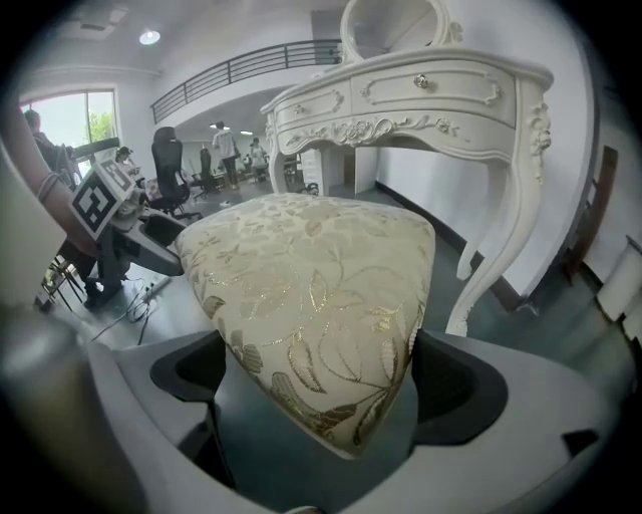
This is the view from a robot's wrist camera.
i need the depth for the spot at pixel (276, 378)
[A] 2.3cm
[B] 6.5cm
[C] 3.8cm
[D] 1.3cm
B
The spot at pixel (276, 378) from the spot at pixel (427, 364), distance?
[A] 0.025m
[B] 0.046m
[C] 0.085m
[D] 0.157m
C
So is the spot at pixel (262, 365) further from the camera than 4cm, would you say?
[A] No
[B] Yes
B
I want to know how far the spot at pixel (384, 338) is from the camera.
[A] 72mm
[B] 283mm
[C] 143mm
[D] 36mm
A
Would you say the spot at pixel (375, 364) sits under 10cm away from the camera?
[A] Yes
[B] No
A
